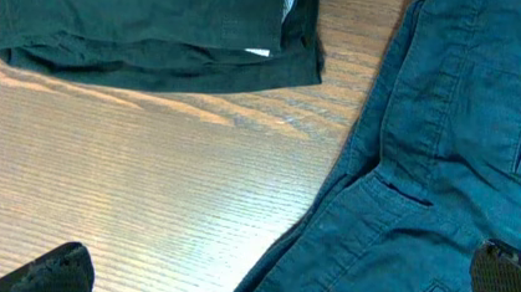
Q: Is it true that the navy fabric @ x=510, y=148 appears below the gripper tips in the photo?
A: no
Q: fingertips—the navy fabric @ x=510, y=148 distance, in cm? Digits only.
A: 25.0
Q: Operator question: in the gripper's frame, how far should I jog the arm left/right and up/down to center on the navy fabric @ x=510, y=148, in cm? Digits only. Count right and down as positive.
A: 16.2, 7.1
